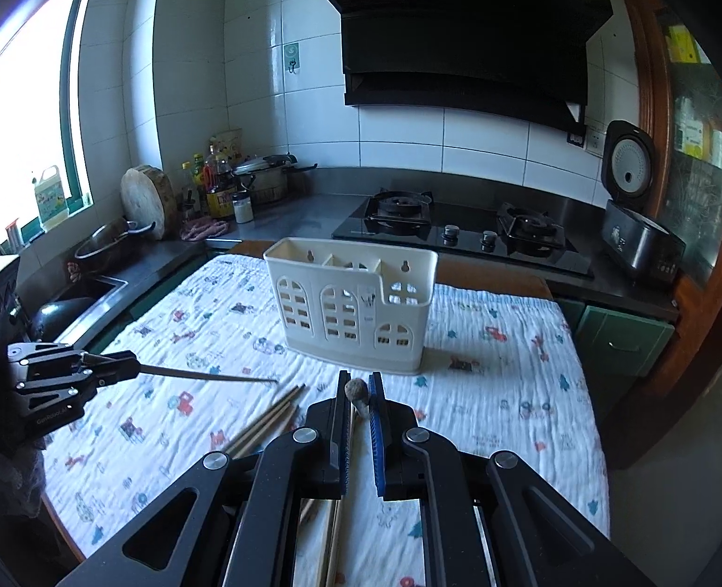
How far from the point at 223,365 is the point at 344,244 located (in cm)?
23.3

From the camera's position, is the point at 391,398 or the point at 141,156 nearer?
the point at 391,398

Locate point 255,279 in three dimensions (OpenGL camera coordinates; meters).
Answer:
(-0.216, 0.031, -0.564)

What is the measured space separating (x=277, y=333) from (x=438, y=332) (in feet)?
0.797

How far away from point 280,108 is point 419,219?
0.809 m

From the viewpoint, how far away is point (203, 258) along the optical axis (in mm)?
853

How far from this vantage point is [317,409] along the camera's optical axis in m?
0.094

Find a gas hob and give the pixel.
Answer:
(460,223)

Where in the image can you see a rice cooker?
(638, 215)

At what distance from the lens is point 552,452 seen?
9.10 inches

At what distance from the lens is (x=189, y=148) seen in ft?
3.086

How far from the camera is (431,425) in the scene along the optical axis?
0.281 metres

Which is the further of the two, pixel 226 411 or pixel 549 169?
pixel 549 169

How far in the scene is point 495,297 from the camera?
1.603 ft

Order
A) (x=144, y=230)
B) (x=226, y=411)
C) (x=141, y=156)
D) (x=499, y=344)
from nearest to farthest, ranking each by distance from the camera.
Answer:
(x=226, y=411) → (x=499, y=344) → (x=144, y=230) → (x=141, y=156)

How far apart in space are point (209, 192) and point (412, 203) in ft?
2.365

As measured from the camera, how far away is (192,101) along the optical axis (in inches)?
33.95

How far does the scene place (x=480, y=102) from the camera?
0.778 meters

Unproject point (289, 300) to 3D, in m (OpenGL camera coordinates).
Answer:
(-0.086, -0.008, -0.343)
